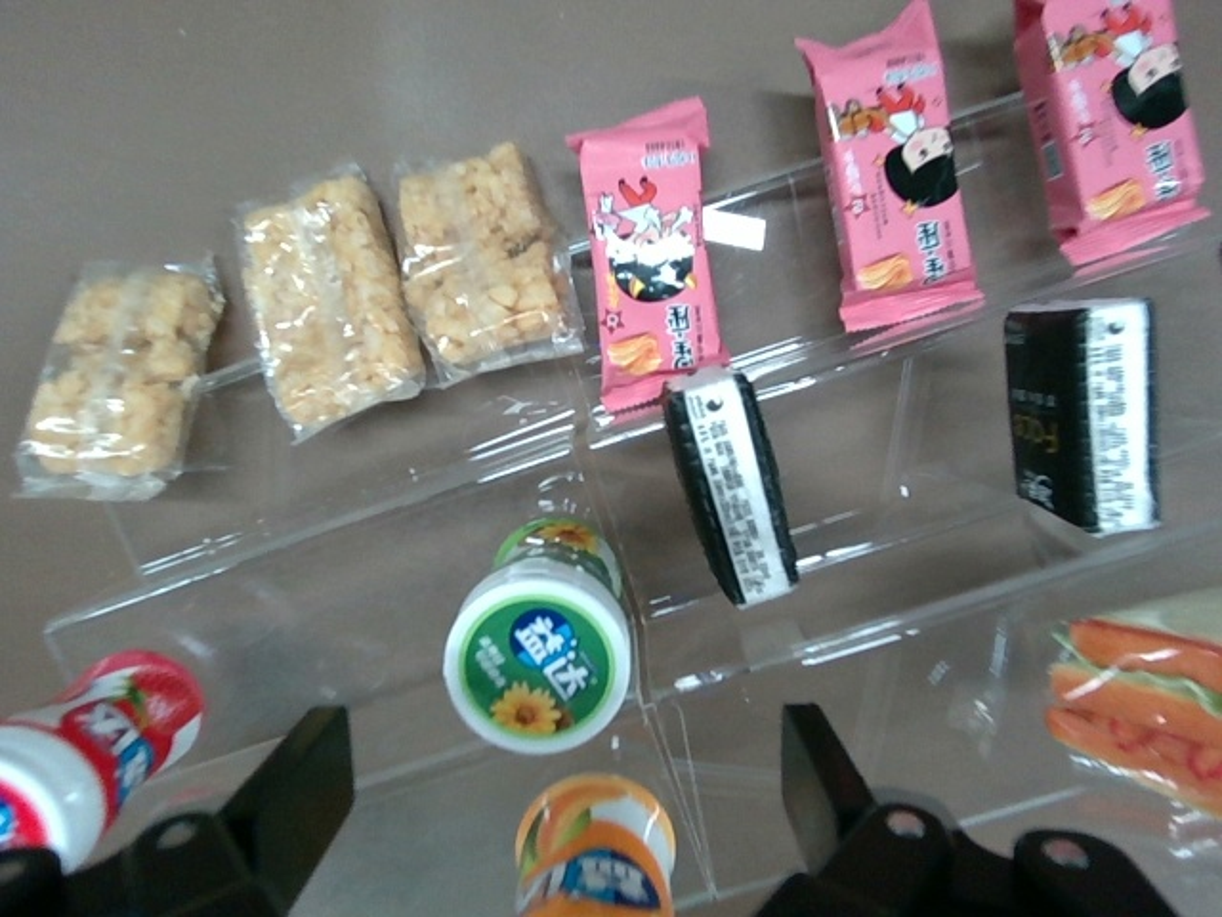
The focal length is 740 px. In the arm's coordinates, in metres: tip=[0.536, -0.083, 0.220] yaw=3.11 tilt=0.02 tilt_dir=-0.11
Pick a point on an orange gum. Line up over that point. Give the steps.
Orange gum: at (594, 853)
Spot straight below the gripper: (589, 619)
Error right in the image ≈ 0.000 m
Error up in the image ≈ -0.061 m
Image right, in the arm's axes = (cos(yaw), sin(yaw)) = (cos(3.11), sin(3.11)) = (-1.000, 0.032)
Image up, in the arm's axes = (-sin(yaw), cos(yaw)) = (-0.032, -1.000)
Move = error right · image right + error up · image up = 0.000 · (-1.000, 0.032) + (-0.061) · (-0.032, -1.000) = (0.002, 0.061) m
New position = tip + move = (0.536, -0.083) + (0.002, 0.061) = (0.538, -0.022) m
Length of the move = √(0.002² + 0.061²) = 0.061 m
Already lined up (within 0.02 m)? 0.061 ≥ 0.02, so no
